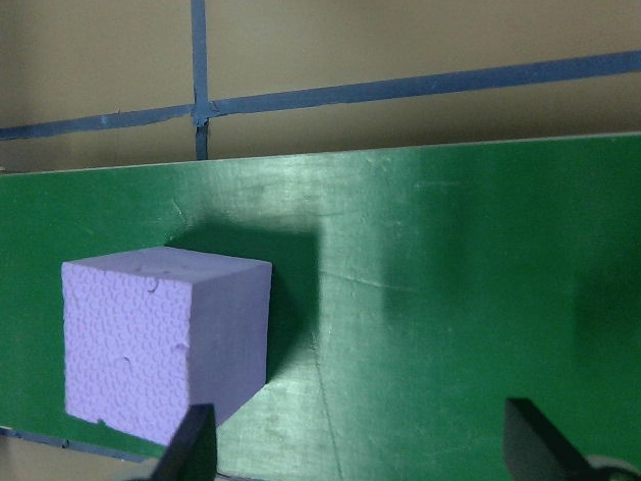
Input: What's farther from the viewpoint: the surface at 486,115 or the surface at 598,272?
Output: surface at 486,115
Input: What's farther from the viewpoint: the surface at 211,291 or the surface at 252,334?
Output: surface at 252,334
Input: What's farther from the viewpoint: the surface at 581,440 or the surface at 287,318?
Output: surface at 287,318
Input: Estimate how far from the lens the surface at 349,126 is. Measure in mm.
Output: 263
